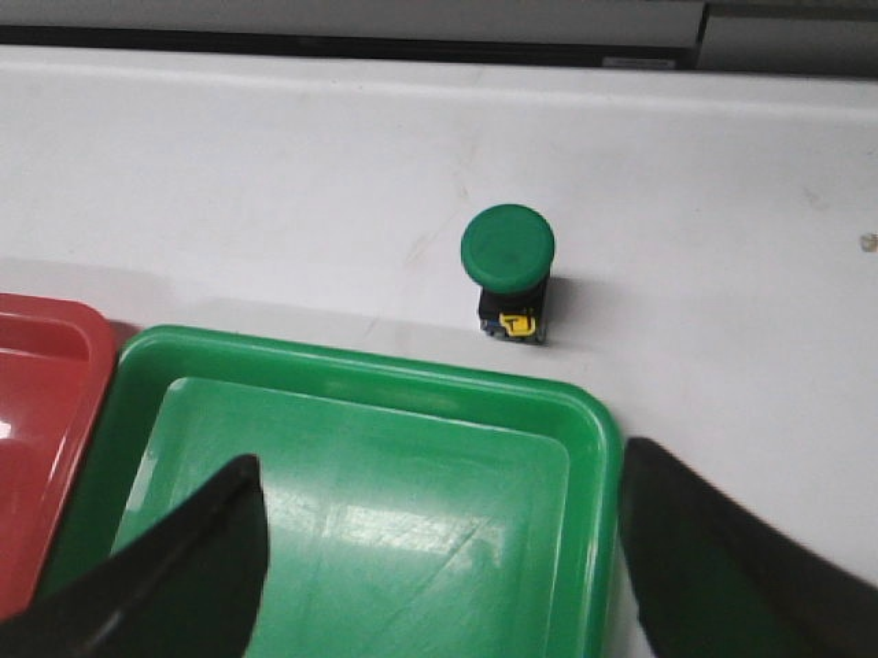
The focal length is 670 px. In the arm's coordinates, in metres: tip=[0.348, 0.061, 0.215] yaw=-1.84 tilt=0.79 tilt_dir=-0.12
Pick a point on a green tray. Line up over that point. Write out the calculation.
Green tray: at (441, 496)
Where the gripper would land: (520, 567)
Error right in the picture ≈ -0.034 m
Error up in the picture ≈ 0.031 m
Picture right, in the arm's axes = (cos(yaw), sin(yaw)) = (cos(-1.84), sin(-1.84)) = (-0.266, -0.964)
Picture up, in the arm's axes = (-sin(yaw), cos(yaw)) = (0.964, -0.266)
Move = error right * picture right + error up * picture up = -0.034 * (-0.266, -0.964) + 0.031 * (0.964, -0.266) = (0.039, 0.025) m
Goal = tip + move = (0.348, 0.061) + (0.039, 0.025) = (0.387, 0.086) m
Distance to move = sqrt(0.039^2 + 0.025^2) = 0.046 m
Lined up before moving (within 0.02 m)? 0.046 >= 0.02, so no
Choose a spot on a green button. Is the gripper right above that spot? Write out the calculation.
Green button: at (508, 246)
Where the gripper would land: (520, 567)
Error right in the picture ≈ 0.007 m
Error up in the picture ≈ 0.116 m
Picture right, in the arm's axes = (cos(yaw), sin(yaw)) = (cos(-1.84), sin(-1.84)) = (-0.266, -0.964)
Picture up, in the arm's axes = (-sin(yaw), cos(yaw)) = (0.964, -0.266)
Move = error right * picture right + error up * picture up = 0.007 * (-0.266, -0.964) + 0.116 * (0.964, -0.266) = (0.110, -0.038) m
Goal = tip + move = (0.348, 0.061) + (0.110, -0.038) = (0.458, 0.023) m
Distance to move = sqrt(0.110^2 + (-0.038)^2) = 0.116 m
Lined up (within 0.02 m)? 0.116 >= 0.02, so no
